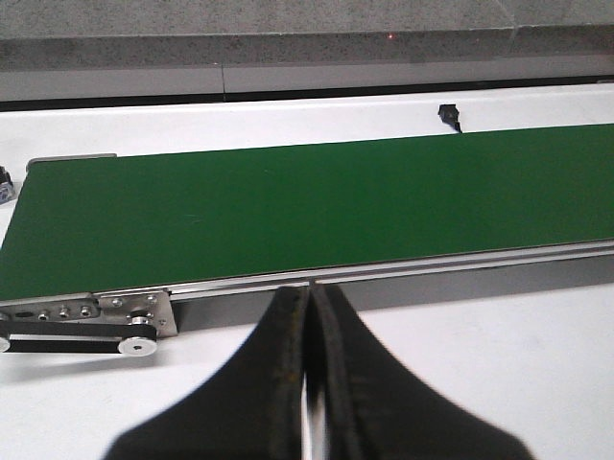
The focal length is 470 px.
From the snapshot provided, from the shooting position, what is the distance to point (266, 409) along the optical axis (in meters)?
0.07

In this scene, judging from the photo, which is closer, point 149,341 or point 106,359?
point 149,341

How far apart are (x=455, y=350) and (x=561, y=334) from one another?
0.10m

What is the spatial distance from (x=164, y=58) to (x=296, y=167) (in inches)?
9.82

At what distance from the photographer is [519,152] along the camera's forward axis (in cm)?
46.6

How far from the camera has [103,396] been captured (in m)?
0.36

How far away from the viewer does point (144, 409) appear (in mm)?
357

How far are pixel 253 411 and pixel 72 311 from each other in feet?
1.07

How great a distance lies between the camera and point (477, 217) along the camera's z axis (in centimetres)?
40.7

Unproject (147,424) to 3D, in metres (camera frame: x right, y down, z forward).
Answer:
(-0.021, 0.028, 0.061)

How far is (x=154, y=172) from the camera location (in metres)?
0.43

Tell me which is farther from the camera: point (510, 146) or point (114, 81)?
point (114, 81)

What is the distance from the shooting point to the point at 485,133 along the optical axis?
0.48 meters

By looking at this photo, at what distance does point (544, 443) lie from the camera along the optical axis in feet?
1.14

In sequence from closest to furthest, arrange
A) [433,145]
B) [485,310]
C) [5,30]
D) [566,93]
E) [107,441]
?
[107,441]
[485,310]
[433,145]
[5,30]
[566,93]

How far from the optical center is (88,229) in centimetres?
38.2

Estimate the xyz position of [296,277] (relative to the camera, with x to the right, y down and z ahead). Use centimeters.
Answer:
(-0.8, 5.4, 36.7)

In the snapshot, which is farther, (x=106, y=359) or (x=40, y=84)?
(x=40, y=84)

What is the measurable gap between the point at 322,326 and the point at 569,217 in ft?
1.26

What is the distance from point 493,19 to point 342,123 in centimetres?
23.3

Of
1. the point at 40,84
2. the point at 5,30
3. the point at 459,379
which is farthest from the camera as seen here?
the point at 40,84

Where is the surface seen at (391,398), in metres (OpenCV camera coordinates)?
(0.012, 0.028, 0.069)

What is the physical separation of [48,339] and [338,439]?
34.3 cm
